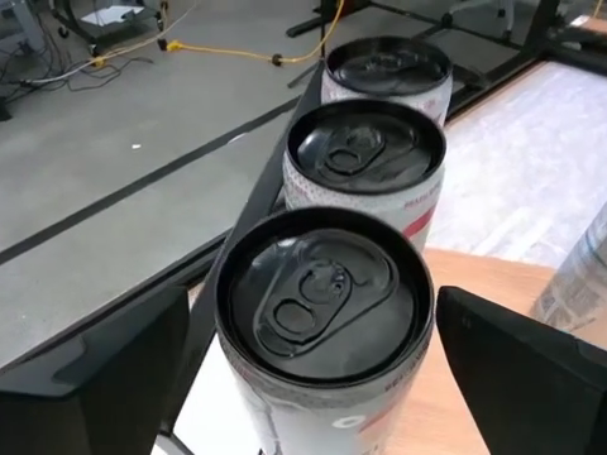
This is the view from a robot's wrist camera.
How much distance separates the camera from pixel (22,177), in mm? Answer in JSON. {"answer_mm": 1925}
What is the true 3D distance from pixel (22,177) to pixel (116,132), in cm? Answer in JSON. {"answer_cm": 52.2}
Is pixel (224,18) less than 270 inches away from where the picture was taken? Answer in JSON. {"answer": true}
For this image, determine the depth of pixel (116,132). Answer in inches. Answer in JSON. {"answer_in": 84.5}
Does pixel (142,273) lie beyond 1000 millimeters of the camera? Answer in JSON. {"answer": true}
